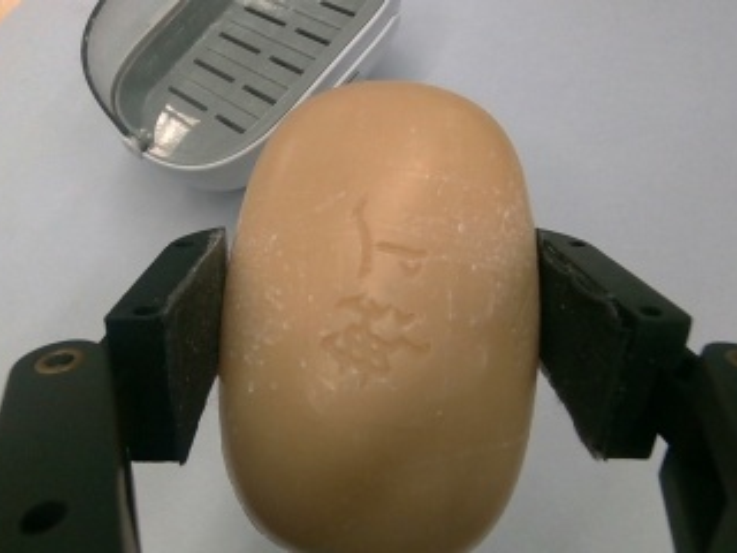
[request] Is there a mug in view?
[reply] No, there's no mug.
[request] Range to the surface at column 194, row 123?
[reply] 7.4 in
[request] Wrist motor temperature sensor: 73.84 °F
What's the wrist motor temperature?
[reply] 73.84 °F
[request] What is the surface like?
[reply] A plain, pale grey-white surface.
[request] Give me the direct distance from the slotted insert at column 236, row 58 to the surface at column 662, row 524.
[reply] 9.7 in
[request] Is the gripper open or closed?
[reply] It is closed on a bar of soap, with its jaws held apart by the bar.
